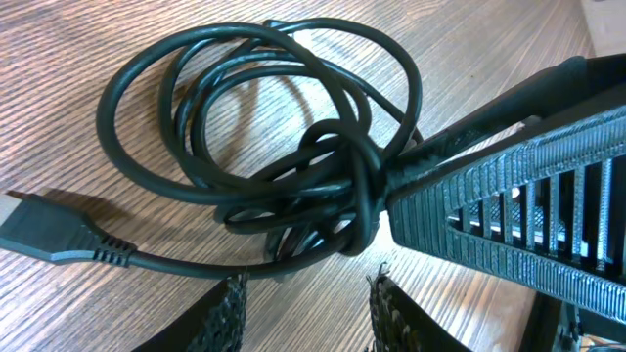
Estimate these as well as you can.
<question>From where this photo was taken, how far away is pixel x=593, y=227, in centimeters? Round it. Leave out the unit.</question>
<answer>8</answer>
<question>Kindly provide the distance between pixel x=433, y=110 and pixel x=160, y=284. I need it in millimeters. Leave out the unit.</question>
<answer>251</answer>
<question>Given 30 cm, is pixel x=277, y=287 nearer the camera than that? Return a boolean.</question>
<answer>True</answer>
